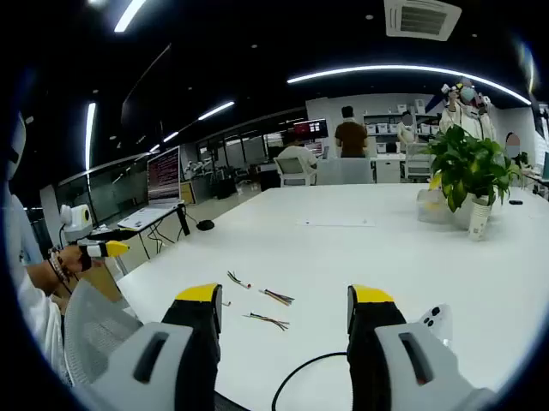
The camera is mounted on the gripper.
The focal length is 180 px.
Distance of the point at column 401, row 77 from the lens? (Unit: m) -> 2.922 metres
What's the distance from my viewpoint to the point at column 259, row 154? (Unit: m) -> 5.261 metres
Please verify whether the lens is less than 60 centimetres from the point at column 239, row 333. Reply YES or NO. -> YES
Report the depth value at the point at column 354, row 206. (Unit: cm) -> 73.7 centimetres
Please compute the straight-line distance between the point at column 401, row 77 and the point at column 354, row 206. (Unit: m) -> 4.853 metres
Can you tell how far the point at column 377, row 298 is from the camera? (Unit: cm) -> 7.9 centimetres
